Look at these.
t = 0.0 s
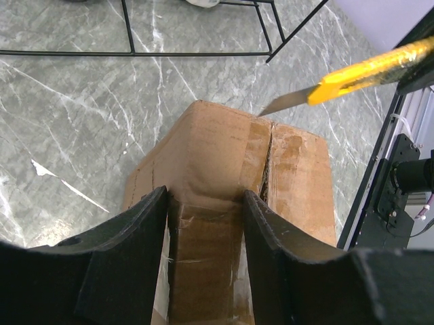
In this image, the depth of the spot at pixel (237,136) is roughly one hundred forty-five millimetres.
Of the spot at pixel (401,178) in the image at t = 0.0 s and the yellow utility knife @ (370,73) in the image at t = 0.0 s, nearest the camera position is the yellow utility knife @ (370,73) in the image at t = 0.0 s.
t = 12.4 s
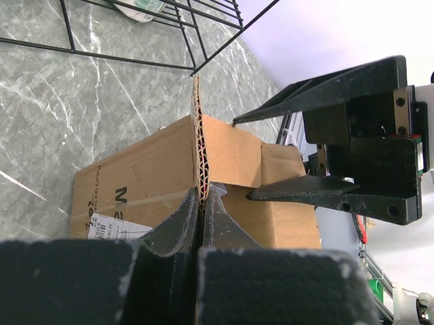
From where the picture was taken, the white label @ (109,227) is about two hundred forty-three millimetres away.
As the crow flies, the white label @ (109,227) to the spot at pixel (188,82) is three hundred fifty-five millimetres.
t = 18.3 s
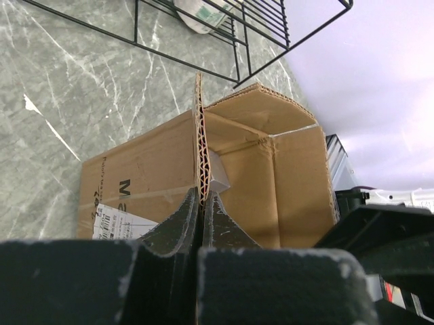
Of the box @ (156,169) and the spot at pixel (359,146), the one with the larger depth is the spot at pixel (359,146).
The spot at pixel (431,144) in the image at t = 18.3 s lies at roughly six hundred ninety-five millimetres from the camera.
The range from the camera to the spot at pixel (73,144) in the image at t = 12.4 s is three hundred forty-three millimetres.
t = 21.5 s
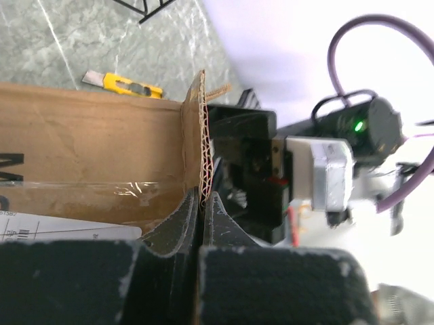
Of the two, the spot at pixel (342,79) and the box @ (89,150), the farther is the spot at pixel (342,79).
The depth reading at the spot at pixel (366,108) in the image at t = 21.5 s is two hundred thirty-five millimetres.
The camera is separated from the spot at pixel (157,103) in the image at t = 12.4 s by four hundred fifty-four millimetres.
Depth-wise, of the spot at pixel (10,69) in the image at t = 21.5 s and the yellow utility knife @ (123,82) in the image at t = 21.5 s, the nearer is the spot at pixel (10,69) in the image at t = 21.5 s.
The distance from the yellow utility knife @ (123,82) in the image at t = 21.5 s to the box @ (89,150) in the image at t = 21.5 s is two hundred thirty-three millimetres.
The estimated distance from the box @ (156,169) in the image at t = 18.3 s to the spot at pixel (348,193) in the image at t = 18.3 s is four hundred eighty-seven millimetres.
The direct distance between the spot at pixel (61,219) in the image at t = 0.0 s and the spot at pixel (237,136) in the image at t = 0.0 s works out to two hundred forty-four millimetres.
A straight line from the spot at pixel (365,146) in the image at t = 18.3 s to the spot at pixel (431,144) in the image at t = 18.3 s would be one hundred fifty-nine millimetres long.
